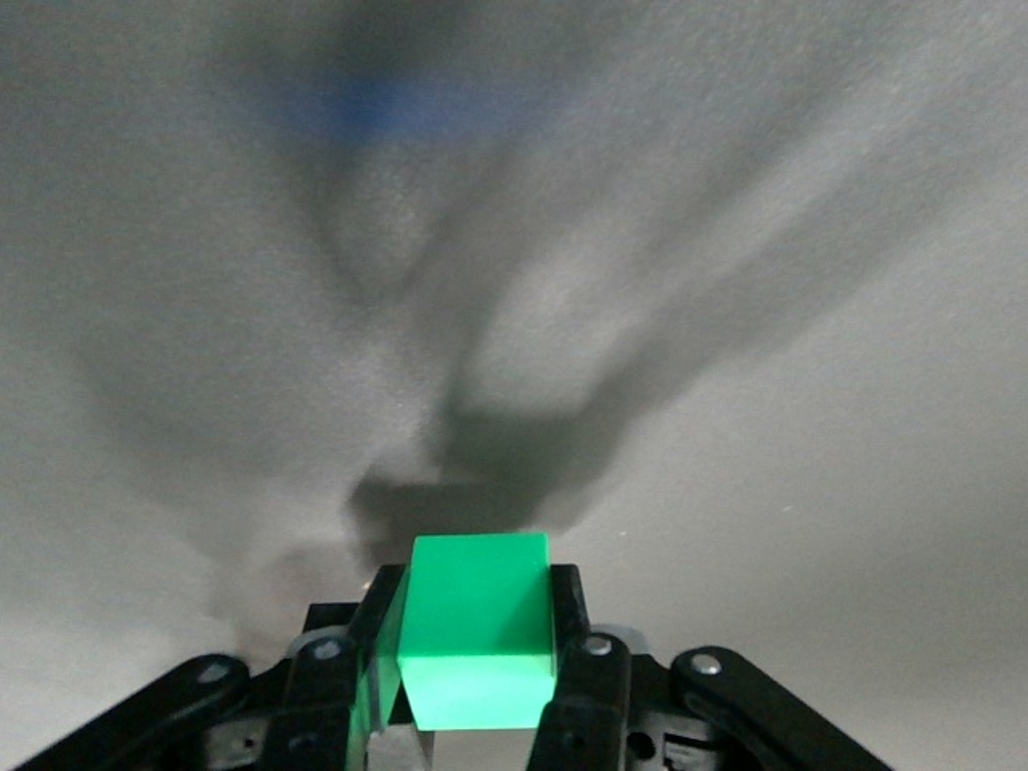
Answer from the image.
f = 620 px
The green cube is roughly 1.3 in across.
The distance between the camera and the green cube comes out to 5.2 in.
